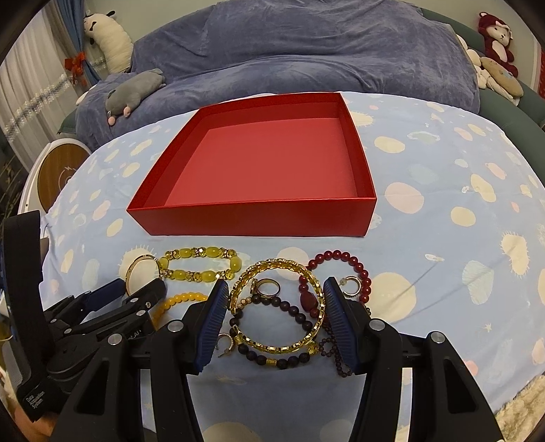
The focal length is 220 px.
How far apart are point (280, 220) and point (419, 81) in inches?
39.75

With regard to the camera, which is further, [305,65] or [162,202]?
[305,65]

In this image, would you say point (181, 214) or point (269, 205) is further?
point (181, 214)

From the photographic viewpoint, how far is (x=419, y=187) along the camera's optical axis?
0.692ft

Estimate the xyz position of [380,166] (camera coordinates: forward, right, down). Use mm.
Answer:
(242, 135, -70)

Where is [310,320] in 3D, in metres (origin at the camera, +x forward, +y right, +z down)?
(0.150, 0.029, 0.075)

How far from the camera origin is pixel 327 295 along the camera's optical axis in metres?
0.110

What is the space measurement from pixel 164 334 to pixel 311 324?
0.112 metres

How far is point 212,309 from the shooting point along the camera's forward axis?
8.6cm

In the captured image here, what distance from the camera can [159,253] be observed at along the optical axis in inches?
8.48

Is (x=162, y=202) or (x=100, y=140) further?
(x=100, y=140)

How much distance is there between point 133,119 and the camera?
86.8 centimetres

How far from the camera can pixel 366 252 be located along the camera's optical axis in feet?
0.581

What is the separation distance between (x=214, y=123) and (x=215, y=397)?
401 millimetres

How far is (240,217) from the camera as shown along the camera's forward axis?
18.4cm

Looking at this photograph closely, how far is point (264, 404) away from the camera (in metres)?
0.114

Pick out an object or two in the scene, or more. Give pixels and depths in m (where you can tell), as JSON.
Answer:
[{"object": "red bead bracelet", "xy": [345, 256]}, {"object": "dark red plush toy", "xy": [495, 37]}, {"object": "gold chain bracelet", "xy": [275, 349]}, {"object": "rumpled purple-blue blanket", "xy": [310, 48], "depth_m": 0.892}, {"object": "small gold hoop", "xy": [353, 279]}, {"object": "dark bead bracelet", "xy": [289, 310]}]

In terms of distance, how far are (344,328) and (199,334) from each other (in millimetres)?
56
